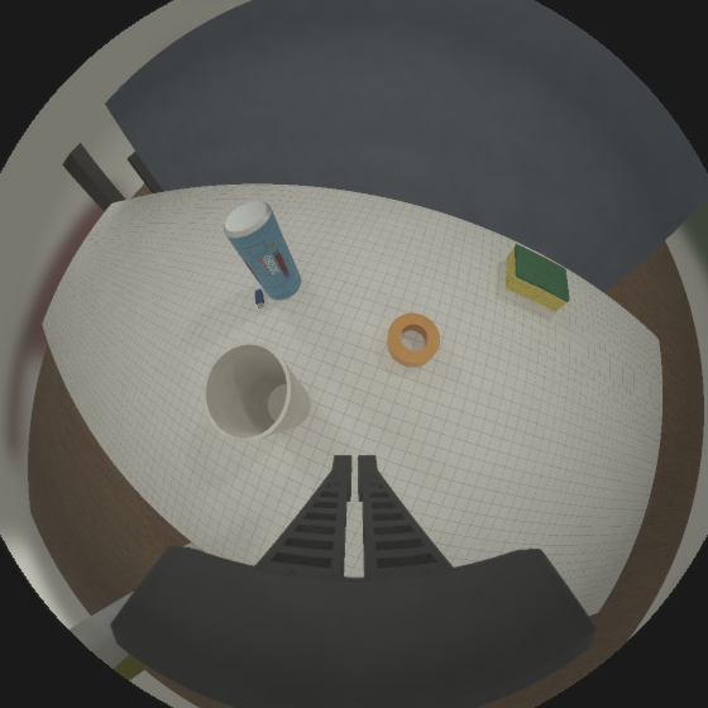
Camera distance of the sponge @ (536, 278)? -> Approx. 26.6 centimetres.
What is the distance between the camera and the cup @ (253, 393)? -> Approx. 24.5 centimetres.
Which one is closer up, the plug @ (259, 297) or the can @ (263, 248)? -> The can.
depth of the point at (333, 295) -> Approx. 31.6 centimetres.
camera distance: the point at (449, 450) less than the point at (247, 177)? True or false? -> True.
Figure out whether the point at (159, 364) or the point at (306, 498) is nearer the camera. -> The point at (306, 498).
